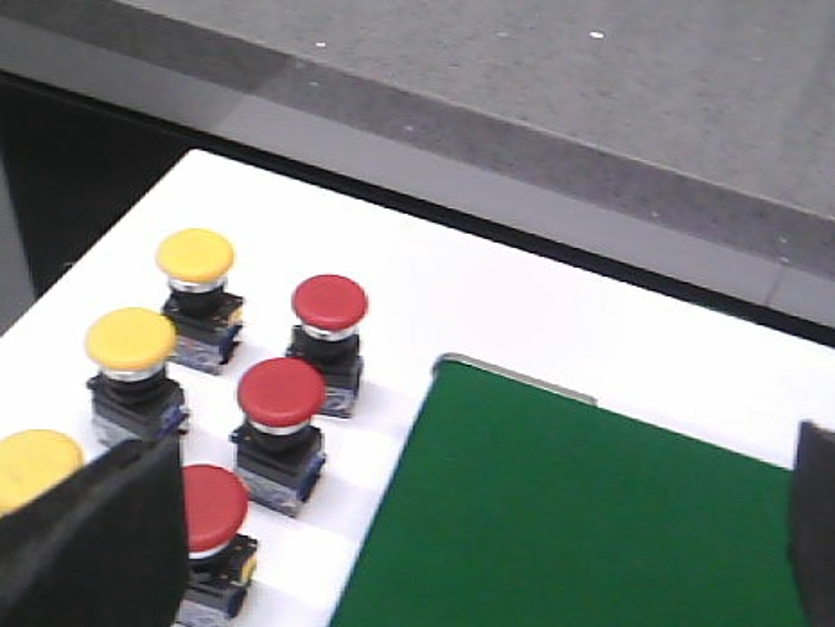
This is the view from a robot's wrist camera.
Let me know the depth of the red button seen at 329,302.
Around 17 inches.
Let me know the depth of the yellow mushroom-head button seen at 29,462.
Around 14 inches.
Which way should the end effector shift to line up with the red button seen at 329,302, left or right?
Left.
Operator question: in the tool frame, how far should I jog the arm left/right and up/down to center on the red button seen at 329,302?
3 inches left, 3 inches down.
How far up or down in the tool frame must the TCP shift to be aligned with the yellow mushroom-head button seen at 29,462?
4 inches down.
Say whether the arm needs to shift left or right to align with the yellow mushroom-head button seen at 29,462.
Left.
